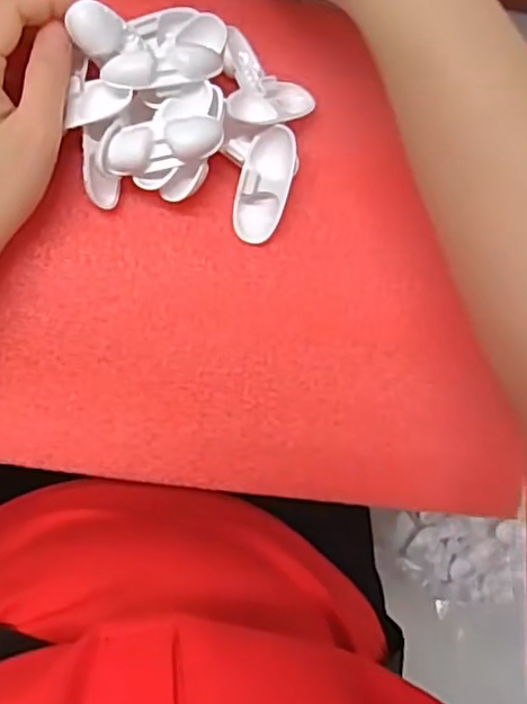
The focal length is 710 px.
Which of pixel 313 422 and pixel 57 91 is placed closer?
pixel 57 91

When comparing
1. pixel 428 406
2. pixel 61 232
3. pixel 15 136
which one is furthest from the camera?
pixel 428 406

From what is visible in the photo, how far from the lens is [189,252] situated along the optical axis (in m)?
0.354

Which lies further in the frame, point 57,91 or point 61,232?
point 61,232

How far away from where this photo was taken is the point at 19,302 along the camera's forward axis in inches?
13.42

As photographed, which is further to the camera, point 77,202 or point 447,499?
point 447,499

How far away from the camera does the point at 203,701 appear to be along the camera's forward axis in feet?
0.823

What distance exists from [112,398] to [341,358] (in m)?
0.119

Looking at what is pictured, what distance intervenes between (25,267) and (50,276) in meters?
0.013

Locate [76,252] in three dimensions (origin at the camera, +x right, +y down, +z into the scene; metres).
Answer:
(-0.094, -0.049, 0.343)

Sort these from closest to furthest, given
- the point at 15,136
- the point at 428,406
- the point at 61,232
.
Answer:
the point at 15,136 < the point at 61,232 < the point at 428,406

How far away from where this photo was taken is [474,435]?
386 millimetres

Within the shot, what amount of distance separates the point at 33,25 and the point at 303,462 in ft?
0.828

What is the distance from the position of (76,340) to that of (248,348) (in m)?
0.087

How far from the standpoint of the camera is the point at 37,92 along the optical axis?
0.296 m

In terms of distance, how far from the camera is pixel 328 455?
0.380 m

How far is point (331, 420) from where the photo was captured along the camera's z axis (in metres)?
0.377

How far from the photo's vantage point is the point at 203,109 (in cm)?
32.1

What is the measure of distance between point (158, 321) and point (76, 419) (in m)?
0.064

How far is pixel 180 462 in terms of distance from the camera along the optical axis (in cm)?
36.7

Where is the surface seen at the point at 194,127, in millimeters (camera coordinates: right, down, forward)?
(-32, -103, 311)

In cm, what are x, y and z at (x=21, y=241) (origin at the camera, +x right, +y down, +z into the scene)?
(-12.0, -5.5, 33.9)

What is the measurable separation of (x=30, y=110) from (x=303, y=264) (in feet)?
0.504
